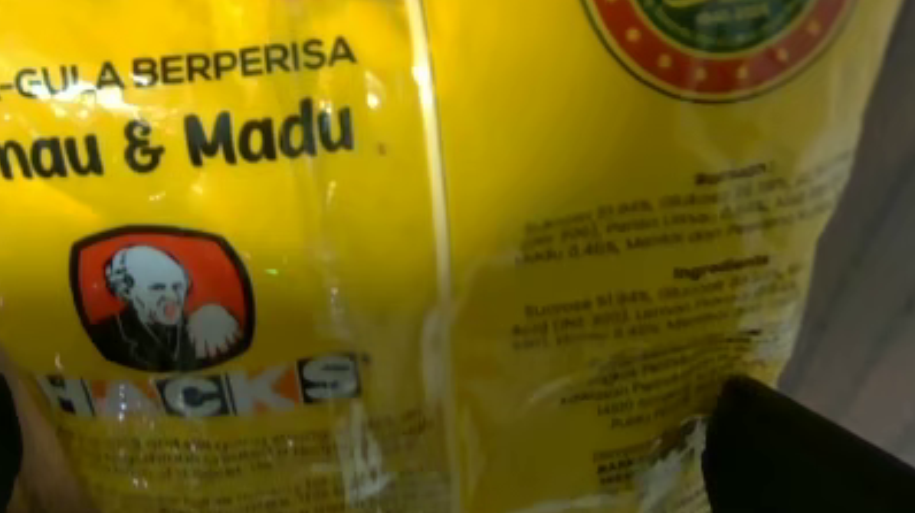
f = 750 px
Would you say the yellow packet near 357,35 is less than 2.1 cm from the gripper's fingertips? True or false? False
